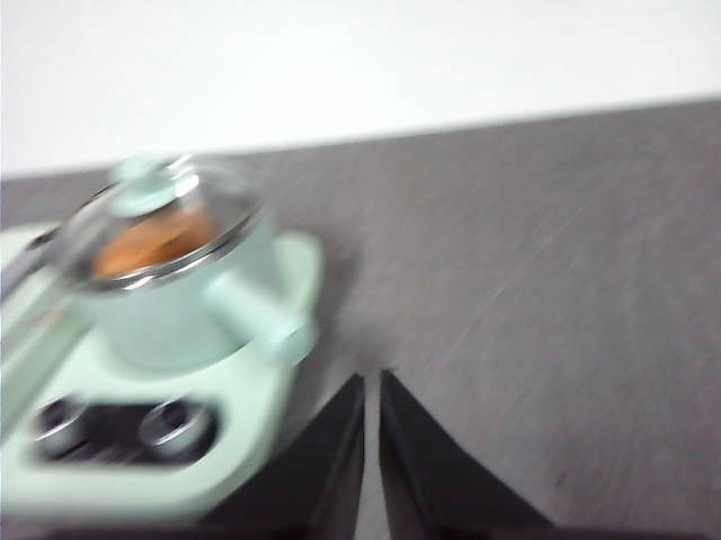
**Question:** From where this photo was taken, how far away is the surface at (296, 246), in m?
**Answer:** Approximately 0.473 metres.

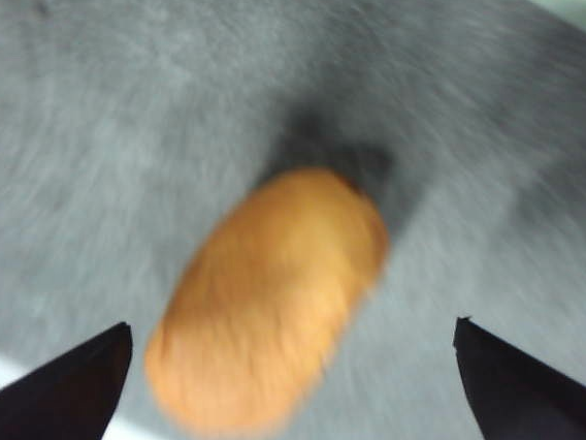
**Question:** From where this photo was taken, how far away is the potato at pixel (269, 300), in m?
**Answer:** Approximately 0.122 metres.

